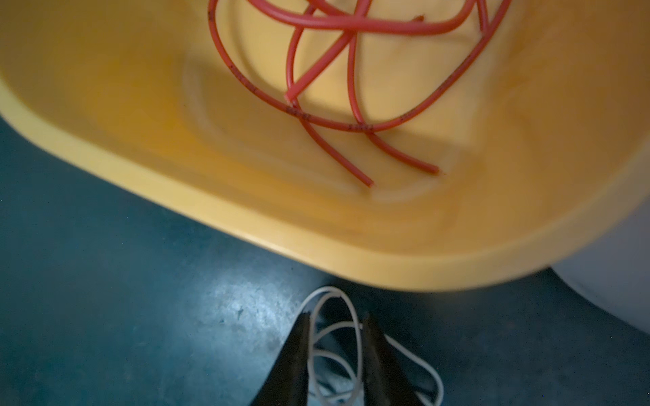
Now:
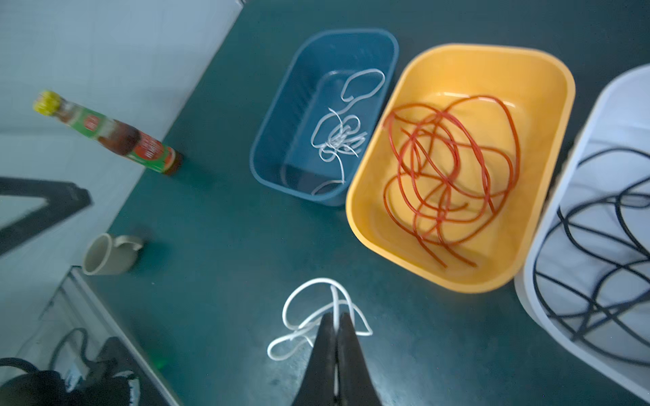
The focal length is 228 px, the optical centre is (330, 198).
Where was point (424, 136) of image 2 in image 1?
out of view
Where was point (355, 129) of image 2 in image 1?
out of view
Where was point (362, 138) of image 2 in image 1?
out of view
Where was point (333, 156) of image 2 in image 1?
out of view
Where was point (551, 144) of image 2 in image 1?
out of view
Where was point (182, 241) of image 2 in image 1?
out of view
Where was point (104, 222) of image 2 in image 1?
out of view
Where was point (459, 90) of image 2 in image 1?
out of view
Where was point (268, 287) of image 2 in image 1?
out of view
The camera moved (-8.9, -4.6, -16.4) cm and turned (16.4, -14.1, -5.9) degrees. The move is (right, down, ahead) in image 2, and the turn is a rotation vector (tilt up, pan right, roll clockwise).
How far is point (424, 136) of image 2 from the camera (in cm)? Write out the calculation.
Same point in image 1: out of view, so can't triangulate
Depth by eye: about 31.7 cm
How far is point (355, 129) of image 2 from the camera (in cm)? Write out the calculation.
Same point in image 1: out of view, so can't triangulate
Depth by eye: about 36.0 cm
